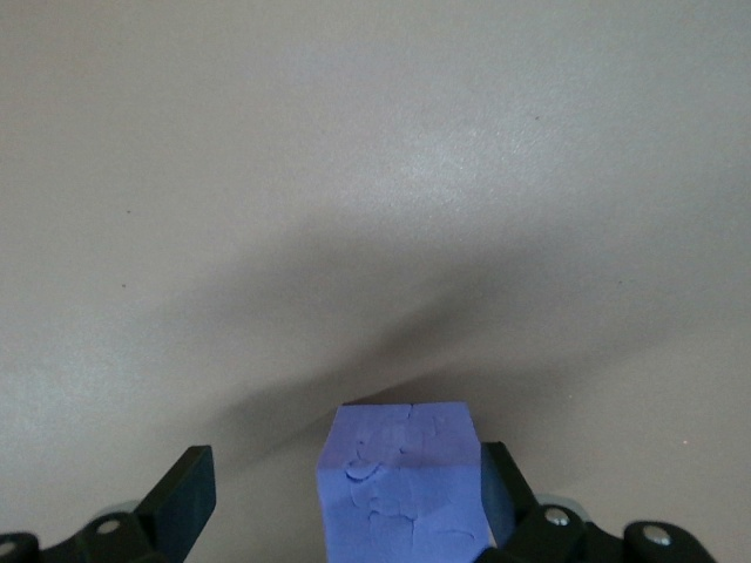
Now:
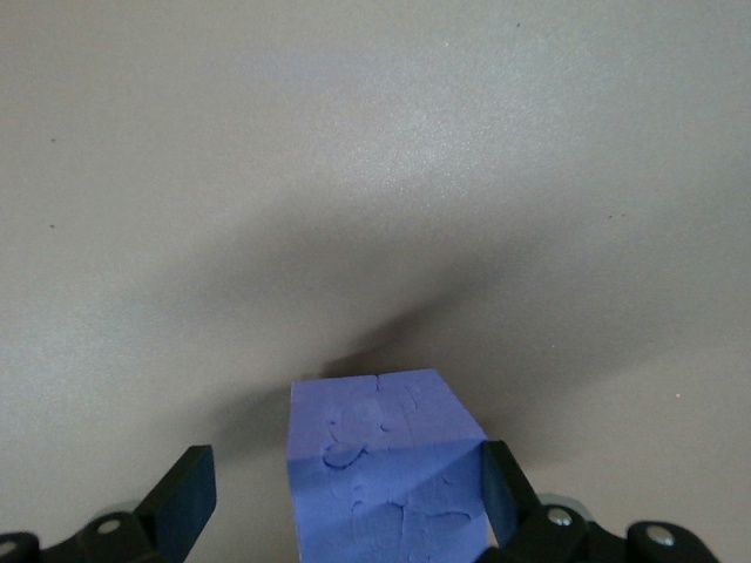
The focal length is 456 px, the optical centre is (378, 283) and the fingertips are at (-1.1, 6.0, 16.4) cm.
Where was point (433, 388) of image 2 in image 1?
[456, 420]
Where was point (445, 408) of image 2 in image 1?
[460, 438]
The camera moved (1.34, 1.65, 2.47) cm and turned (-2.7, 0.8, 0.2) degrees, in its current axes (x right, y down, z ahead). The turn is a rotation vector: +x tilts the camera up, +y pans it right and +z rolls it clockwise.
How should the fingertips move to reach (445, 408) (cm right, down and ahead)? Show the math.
Match in image 1: (460, 438)
Lens distortion: small
With the camera's turn undone = (460, 438) rotated by (2.7, -0.8, -0.2) degrees = (453, 414)
Shift in x = 453 - 445 = 8 px, too small to triangulate
Estimated depth ~ 16.0 cm
Right of the camera = (x - centre x) * depth / focal length = (445 - 378) * 16.0 / 456 = 2.4 cm
Down from the camera = (y - centre y) * depth / focal length = (408 - 283) * 16.0 / 456 = 4.4 cm
From the fingertips = (right, down, depth) - fingertips = (2.4, 4.4, 16.0) - (-1.1, 6.0, 16.4) = (3.5, -1.6, -0.4) cm
Between the fingers? maybe
